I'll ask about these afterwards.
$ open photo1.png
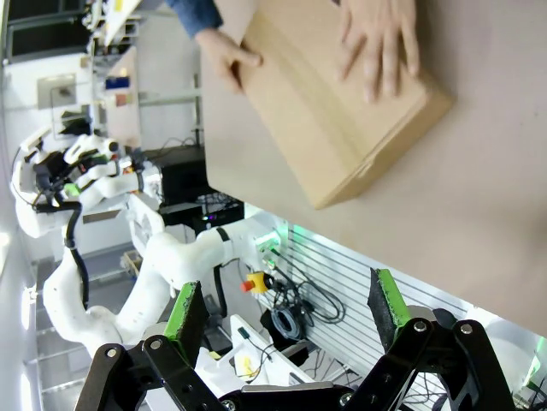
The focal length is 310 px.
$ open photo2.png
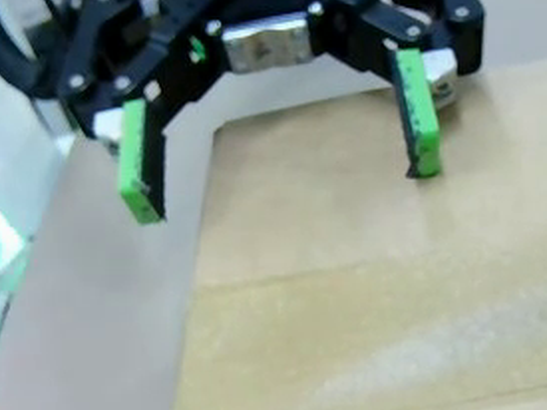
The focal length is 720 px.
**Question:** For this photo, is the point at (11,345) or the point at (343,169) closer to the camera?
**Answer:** point at (343,169)

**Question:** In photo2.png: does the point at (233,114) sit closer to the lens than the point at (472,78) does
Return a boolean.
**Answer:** false

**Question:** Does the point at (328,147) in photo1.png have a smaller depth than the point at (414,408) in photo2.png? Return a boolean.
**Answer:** false

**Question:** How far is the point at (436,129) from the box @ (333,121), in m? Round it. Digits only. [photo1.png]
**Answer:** 0.15

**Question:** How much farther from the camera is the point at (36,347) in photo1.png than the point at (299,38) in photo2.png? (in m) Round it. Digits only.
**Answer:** 2.69

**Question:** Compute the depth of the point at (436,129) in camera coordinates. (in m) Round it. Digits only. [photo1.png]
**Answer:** 0.40

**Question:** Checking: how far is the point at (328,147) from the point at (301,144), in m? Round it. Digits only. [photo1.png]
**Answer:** 0.05

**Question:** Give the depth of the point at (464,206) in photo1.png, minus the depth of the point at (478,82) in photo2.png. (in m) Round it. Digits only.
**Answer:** 0.13

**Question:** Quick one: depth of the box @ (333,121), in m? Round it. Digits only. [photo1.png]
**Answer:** 0.42

